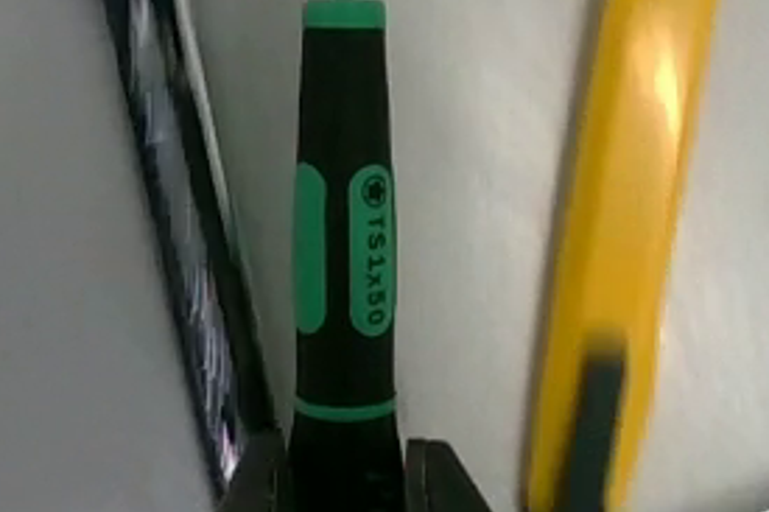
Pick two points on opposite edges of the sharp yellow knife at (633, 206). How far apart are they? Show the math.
Actual size ≈ 1.4 cm
Edge pixels: (569, 196), (674, 214)
Size in pixels = √((674 - 569)² + (214 - 196)²) = 107 px
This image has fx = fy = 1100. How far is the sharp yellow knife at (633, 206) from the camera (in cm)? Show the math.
Depth = focal length × actual size / size in pixels = 1100 × 1.4 / 107 = 14.4 cm
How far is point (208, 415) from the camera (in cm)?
15.5
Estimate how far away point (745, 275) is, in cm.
15.7
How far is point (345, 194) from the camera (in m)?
0.129
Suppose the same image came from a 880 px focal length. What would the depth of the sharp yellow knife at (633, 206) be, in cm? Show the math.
Depth = focal length × actual size / size in pixels = 880 × 1.4 / 107 = 11.5 cm
